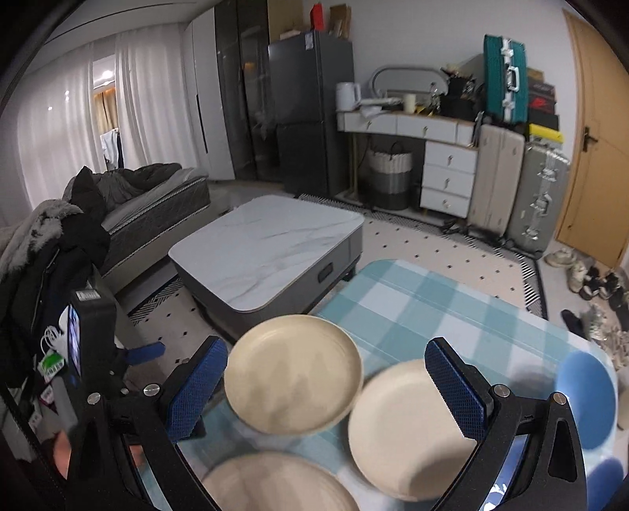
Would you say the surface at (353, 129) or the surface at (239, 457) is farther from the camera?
the surface at (353, 129)
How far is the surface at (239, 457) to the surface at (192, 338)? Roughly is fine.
~85 cm
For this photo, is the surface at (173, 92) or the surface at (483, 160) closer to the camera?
the surface at (483, 160)
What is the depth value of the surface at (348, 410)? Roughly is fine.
~27 cm
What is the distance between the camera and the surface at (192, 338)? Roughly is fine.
~91 cm
